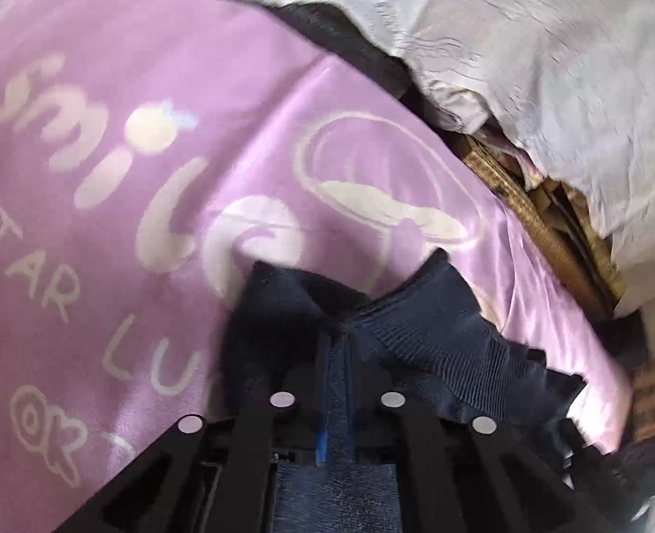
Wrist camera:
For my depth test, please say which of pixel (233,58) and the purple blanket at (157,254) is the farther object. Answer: Pixel (233,58)
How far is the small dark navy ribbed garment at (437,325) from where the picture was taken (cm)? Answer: 15.2 centimetres
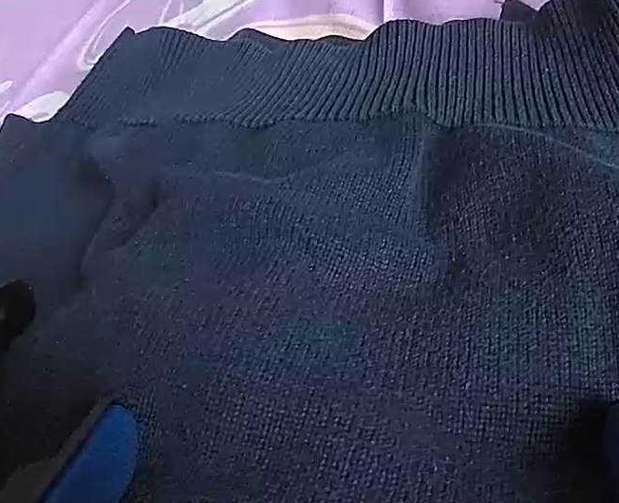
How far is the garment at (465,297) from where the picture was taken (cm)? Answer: 13.3 centimetres
